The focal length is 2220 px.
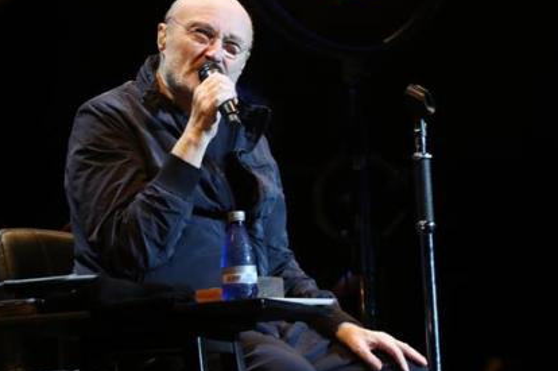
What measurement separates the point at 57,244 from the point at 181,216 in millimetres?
1127

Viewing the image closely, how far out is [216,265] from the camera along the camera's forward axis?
491 cm

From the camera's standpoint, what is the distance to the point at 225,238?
15.1ft

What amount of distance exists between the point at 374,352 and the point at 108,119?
787mm

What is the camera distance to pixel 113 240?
4.55m

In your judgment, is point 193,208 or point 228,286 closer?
point 228,286

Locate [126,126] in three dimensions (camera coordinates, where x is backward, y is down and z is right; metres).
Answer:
(-4.98, -0.13, -0.34)

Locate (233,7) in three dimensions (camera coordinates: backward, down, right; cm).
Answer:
(-546, -44, -11)

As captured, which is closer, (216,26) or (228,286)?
(228,286)

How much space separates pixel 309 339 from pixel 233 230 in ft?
1.98

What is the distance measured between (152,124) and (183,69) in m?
0.24

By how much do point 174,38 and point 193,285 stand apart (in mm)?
795

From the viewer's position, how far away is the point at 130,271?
4575 mm

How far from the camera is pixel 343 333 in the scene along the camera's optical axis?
16.2 ft

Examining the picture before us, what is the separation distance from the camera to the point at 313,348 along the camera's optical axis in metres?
4.96

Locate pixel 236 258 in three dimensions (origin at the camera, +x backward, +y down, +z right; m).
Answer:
(-4.44, 0.15, -0.08)

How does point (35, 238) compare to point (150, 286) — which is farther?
point (35, 238)

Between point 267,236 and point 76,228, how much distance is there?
667 millimetres

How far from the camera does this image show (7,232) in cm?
534

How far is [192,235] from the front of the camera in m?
4.88

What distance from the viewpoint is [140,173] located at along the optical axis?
4.84 metres
